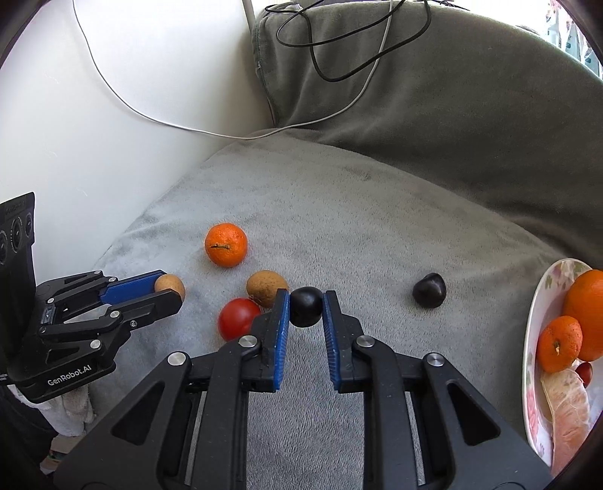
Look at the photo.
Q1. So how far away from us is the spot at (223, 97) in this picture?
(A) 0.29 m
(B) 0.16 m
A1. A

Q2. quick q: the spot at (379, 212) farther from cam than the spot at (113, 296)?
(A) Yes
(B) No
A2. A

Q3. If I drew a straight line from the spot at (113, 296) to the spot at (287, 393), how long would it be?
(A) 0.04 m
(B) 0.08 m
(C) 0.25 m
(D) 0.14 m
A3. D

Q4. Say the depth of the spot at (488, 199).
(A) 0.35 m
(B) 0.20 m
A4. B

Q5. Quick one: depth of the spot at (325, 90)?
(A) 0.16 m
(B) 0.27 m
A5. B

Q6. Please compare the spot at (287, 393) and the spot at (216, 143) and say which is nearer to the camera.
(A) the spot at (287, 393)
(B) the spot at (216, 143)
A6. A

